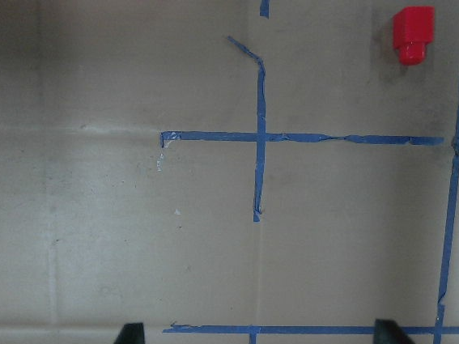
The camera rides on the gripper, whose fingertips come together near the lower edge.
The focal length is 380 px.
gripper move toward the red block: Right: 0.186 metres / up: 0.202 metres / forward: 0.267 metres
